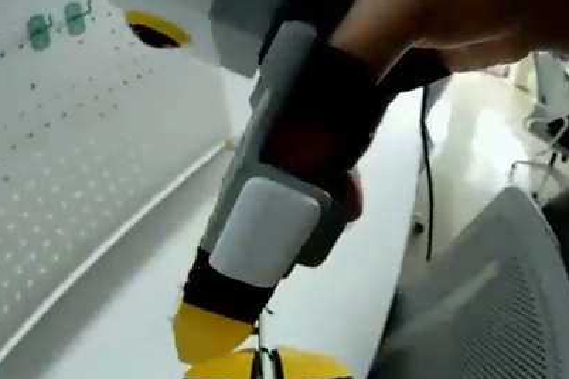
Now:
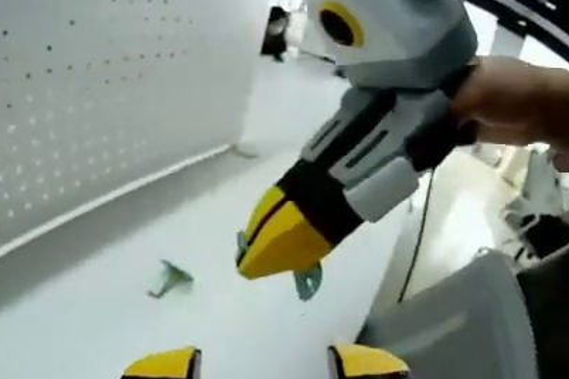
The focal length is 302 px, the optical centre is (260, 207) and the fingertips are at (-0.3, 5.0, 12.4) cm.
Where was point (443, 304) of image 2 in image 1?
[469, 257]
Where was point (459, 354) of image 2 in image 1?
[495, 312]
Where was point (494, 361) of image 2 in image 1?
[532, 316]
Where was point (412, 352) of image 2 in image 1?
[451, 313]
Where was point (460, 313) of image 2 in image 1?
[493, 261]
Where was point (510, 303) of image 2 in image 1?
[538, 246]
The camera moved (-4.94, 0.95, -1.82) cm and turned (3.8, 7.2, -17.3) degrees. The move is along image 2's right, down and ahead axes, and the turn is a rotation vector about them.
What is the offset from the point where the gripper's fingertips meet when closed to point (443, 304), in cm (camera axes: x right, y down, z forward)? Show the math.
Same point in image 1: (469, 257)
Lens distortion: too large to triangulate
Depth by eye: about 24.7 cm
Right of the camera: about 18.2 cm
Down from the camera: about 9.7 cm
From the fingertips = (right, down, depth) - fingertips = (18.2, 9.7, 24.7) - (-0.3, 5.0, 12.4) = (18.5, 4.7, 12.3) cm
Between the fingers? no
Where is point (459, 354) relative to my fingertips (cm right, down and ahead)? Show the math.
Same point in image 1: (495, 312)
Lens distortion: too large to triangulate
Depth by eye: about 19.1 cm
Right of the camera: about 16.8 cm
Down from the camera: about 12.4 cm
From the fingertips = (right, down, depth) - fingertips = (16.8, 12.4, 19.1) - (-0.3, 5.0, 12.4) = (17.1, 7.4, 6.7) cm
Between the fingers? no
